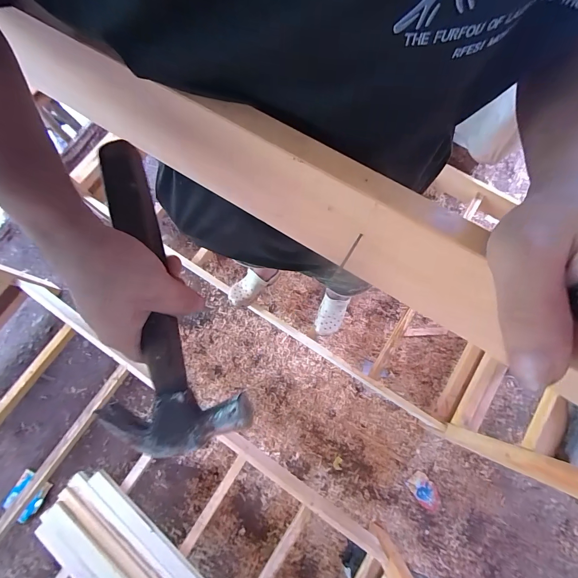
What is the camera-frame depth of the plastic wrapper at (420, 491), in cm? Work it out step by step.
Edge pixels: (411, 475), (437, 508)
Real size across the line of sight ~ 18.6 cm
Size in the image = sqrt((437 - 411)**2 + (508 - 475)**2) = 42 px
Focal length ~ 310 px
Distance from the camera = focal length * real size / size in the image = 310 * 18.6 / 42 = 137.3 cm
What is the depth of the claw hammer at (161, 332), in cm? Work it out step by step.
Edge pixels: (99, 147), (228, 433)
Real size across the line of sight ~ 28.0 cm
Size in the image = sqrt((228 - 99)**2 + (433 - 147)**2) = 314 px
Distance from the camera = focal length * real size / size in the image = 310 * 28.0 / 314 = 27.6 cm
